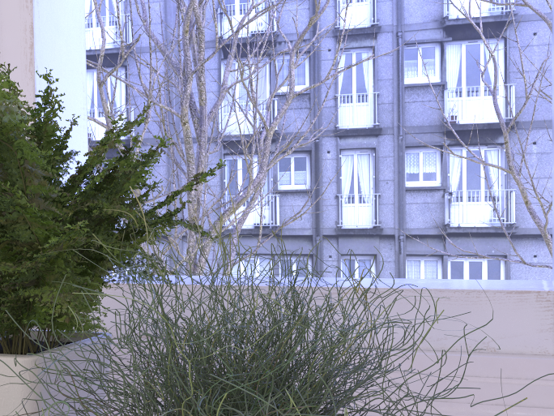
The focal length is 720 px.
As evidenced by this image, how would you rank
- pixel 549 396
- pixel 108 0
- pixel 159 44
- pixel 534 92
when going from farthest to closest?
pixel 108 0
pixel 534 92
pixel 159 44
pixel 549 396

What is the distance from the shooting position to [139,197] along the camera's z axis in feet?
2.88

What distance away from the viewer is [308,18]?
15.7 feet

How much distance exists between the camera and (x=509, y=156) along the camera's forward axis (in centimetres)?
268

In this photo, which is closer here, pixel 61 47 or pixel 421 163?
pixel 61 47

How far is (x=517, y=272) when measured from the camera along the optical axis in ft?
14.2

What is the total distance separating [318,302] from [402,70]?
3497mm

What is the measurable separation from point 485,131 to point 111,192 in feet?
12.7

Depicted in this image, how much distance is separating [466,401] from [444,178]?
11.2ft

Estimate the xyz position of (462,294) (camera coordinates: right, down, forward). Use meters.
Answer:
(0.32, 0.15, 1.23)

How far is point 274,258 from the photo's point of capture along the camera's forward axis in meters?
4.86

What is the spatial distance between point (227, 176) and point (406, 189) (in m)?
1.24

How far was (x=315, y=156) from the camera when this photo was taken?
15.6ft

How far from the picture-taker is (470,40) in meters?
4.43

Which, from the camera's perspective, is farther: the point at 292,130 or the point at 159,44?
the point at 292,130

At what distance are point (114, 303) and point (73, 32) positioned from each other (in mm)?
627

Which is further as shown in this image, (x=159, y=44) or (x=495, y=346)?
(x=159, y=44)

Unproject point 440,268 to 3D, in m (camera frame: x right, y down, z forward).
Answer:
(1.03, 0.38, 4.49)

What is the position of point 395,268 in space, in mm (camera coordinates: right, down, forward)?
(766, 391, 4584)

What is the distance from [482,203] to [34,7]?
3.40m

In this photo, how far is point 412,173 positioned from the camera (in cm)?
455

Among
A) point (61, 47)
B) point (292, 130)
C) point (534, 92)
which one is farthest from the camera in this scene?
point (292, 130)

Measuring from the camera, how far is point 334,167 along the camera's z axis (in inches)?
186
